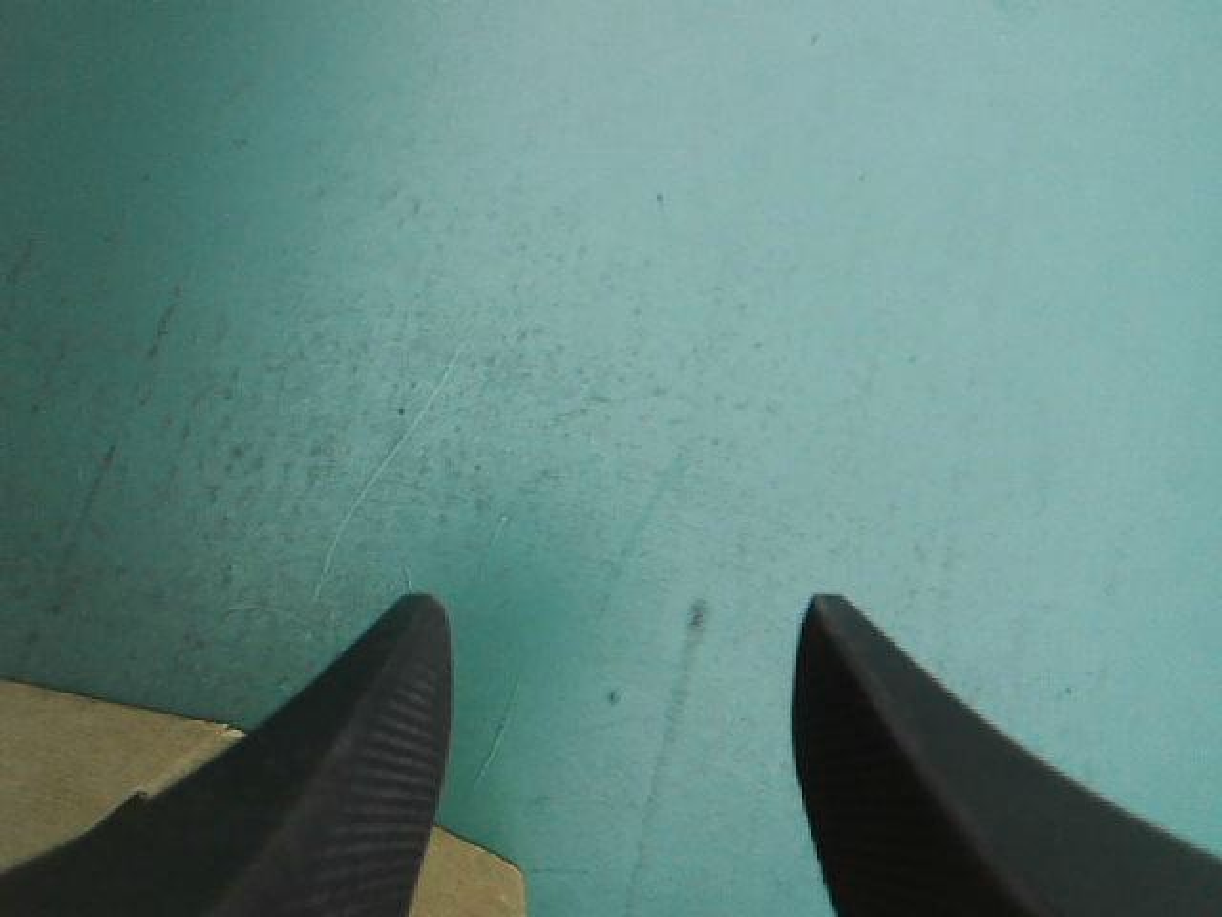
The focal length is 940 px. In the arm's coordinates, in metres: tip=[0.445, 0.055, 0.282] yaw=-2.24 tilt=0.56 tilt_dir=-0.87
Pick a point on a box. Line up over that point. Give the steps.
Box: pixel (117, 765)
Spot straight below the gripper: (538, 616)
Offset right in the picture ≈ -0.123 m
Offset up in the picture ≈ -0.043 m
Picture right, in the arm's axes = (cos(yaw), sin(yaw)) = (cos(-2.24), sin(-2.24)) = (-0.620, -0.784)
Picture up, in the arm's axes = (-sin(yaw), cos(yaw)) = (0.784, -0.620)
Move = offset right · picture right + offset up · picture up = -0.123 · (-0.620, -0.784) + (-0.043) · (0.784, -0.620) = (0.043, 0.123) m
Target = tip + move = (0.445, 0.055) + (0.043, 0.123) = (0.488, 0.178) m
Length of the move = √(0.043² + 0.123²) = 0.130 m
Lined up to begin with (within 0.02 m)? 0.130 ≥ 0.02, so no
